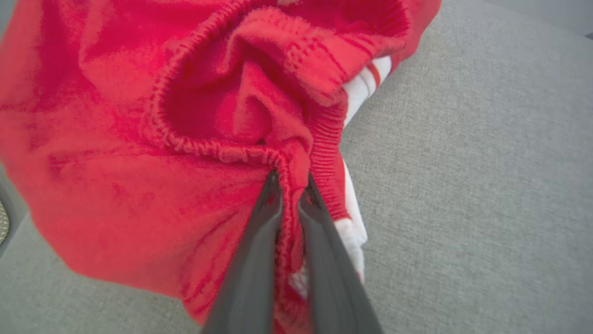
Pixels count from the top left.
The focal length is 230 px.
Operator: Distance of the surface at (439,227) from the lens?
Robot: I'd say 12.2 cm.
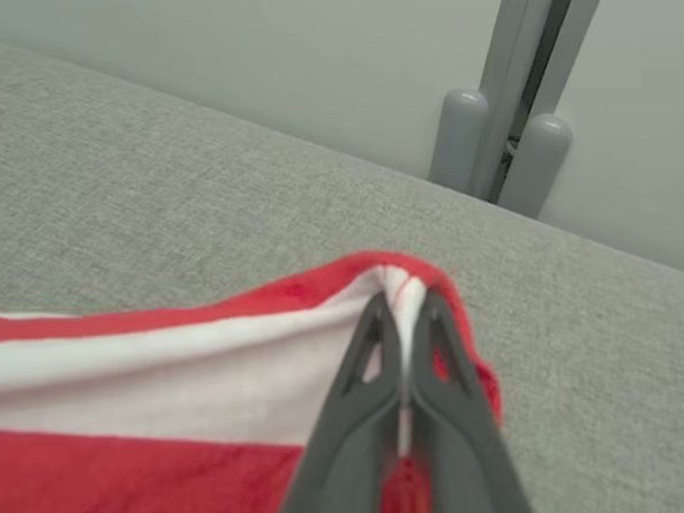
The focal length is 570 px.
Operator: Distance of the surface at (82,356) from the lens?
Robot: I'd say 13.6 cm.
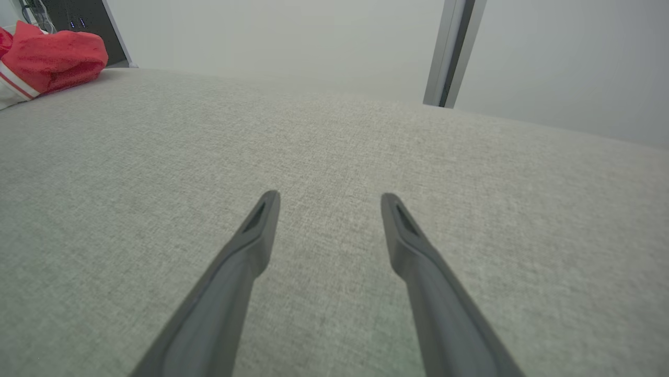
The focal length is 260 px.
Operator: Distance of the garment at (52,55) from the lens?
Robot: I'd say 28.6 cm.
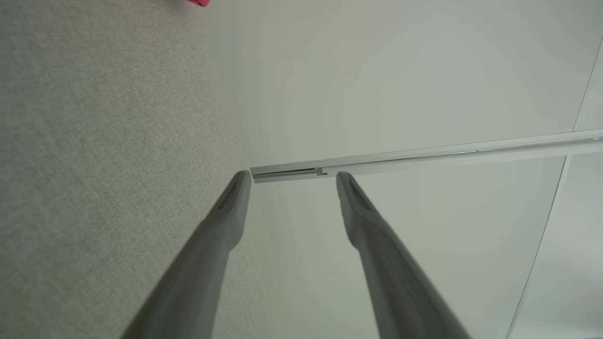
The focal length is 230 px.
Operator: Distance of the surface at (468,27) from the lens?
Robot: I'd say 56.4 cm.
